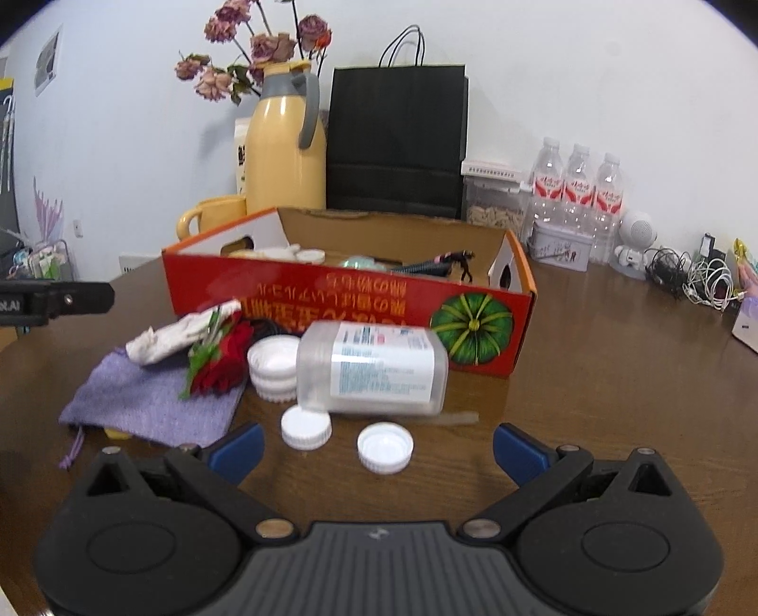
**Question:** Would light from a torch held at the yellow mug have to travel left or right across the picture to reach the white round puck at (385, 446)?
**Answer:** right

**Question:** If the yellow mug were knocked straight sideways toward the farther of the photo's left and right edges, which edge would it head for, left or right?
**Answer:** right

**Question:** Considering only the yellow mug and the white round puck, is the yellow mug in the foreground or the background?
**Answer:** the background

